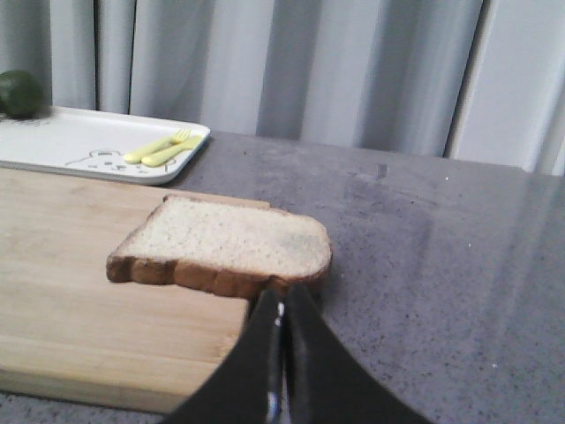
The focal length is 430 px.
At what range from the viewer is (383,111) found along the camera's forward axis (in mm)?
739

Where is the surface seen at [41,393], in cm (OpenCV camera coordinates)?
(-11.1, 8.9, 20.3)

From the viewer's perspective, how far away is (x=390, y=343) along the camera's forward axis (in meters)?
0.268

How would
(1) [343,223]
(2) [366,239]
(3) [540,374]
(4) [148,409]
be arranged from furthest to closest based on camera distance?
(1) [343,223]
(2) [366,239]
(3) [540,374]
(4) [148,409]

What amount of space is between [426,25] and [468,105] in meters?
0.143

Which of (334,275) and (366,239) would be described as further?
(366,239)

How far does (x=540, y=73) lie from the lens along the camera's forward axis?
2.209 ft

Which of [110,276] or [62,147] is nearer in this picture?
[110,276]

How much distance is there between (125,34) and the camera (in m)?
0.694

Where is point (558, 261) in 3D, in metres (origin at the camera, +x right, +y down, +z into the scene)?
(0.258, 0.055, 0.406)

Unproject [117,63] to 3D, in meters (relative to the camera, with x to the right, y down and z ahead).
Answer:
(-0.262, -0.225, 0.710)

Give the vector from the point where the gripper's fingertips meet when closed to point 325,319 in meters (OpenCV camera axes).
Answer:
(0.027, 0.045, 0.168)

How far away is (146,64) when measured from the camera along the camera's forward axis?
2.326ft

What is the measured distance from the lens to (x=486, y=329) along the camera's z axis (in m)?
0.293

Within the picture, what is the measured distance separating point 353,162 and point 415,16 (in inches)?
10.29

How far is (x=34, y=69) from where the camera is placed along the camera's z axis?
2.496ft

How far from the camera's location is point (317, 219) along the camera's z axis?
43.5 cm

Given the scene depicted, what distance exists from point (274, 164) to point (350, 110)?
0.212m

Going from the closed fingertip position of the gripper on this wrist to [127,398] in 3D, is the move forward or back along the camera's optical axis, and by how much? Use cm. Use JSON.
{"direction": "forward", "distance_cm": 8.4}

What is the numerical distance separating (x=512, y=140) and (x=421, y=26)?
23.4 cm

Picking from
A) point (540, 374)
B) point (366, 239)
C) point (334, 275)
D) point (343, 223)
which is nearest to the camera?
point (540, 374)

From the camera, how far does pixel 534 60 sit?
667 mm

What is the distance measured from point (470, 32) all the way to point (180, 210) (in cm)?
57.7

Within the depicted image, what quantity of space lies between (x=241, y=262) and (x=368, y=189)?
0.302m

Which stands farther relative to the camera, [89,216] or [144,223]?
[89,216]

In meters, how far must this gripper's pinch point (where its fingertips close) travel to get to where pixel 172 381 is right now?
0.113

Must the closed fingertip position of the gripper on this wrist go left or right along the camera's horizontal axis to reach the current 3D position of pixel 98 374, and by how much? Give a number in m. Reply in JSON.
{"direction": "left", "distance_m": 0.086}
